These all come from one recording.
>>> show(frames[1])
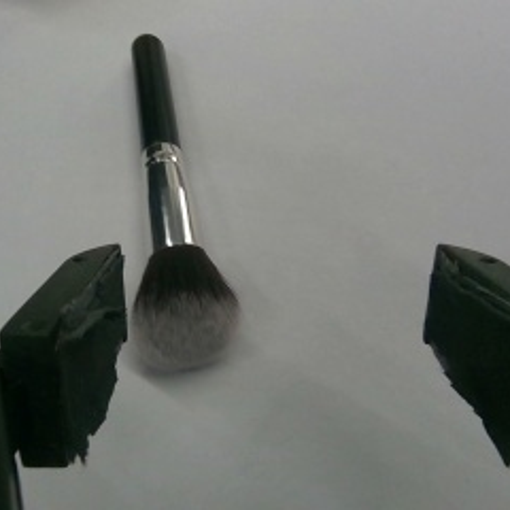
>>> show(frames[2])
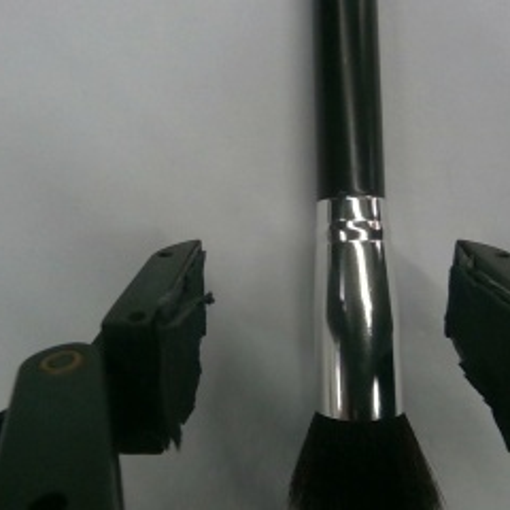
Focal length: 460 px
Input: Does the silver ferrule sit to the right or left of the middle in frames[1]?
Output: Left.
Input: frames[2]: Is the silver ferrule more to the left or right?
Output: Right.
